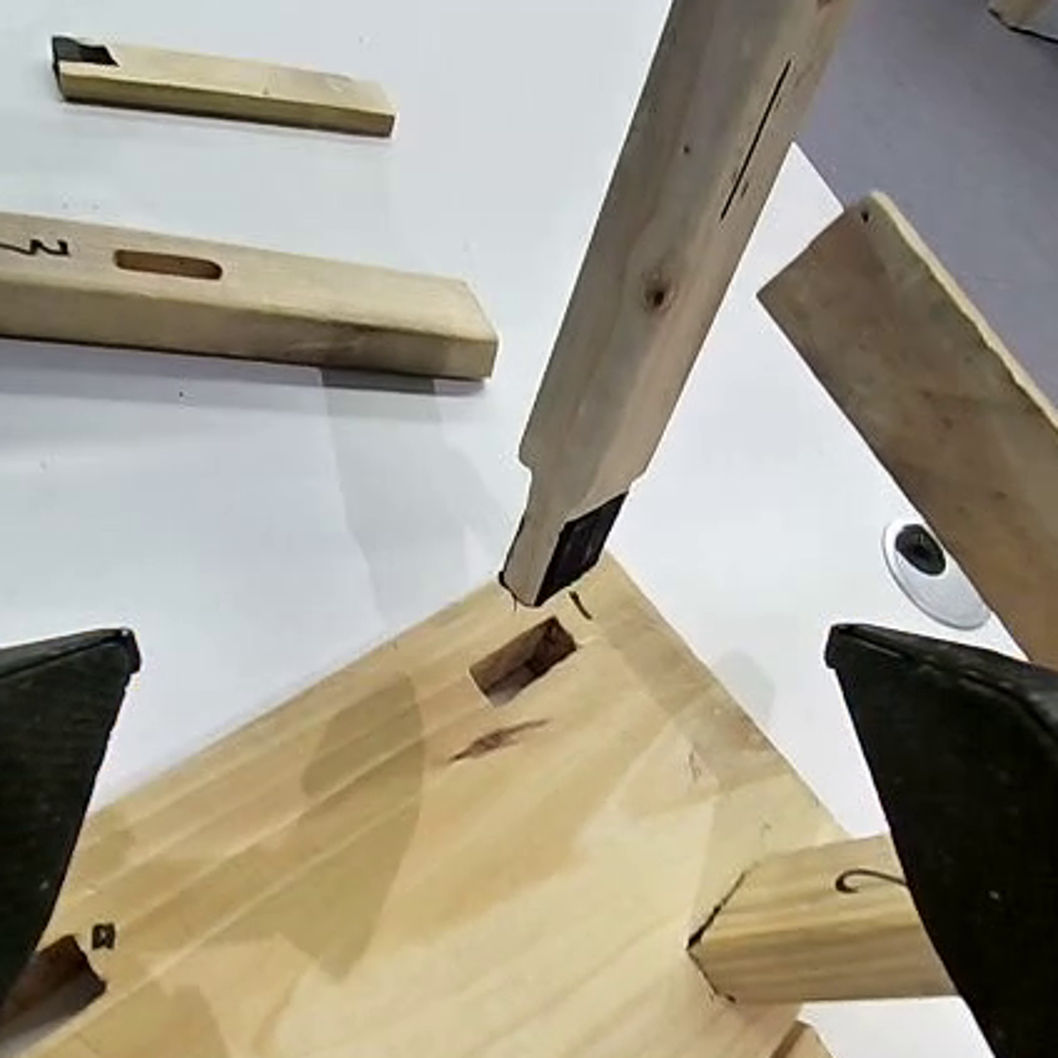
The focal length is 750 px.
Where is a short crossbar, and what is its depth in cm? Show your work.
Position in the image: (220, 86)
Opposite edges: (52, 67), (394, 111)
Size in pixels = sqrt((394 - 52)^2 + (111 - 67)^2) = 345 px
Real size: about 14.4 cm
Distance = focal length * real size / size in pixels = 750 * 14.4 / 345 = 31.3 cm
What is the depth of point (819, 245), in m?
0.147
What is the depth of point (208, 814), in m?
0.168
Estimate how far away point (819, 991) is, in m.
0.173
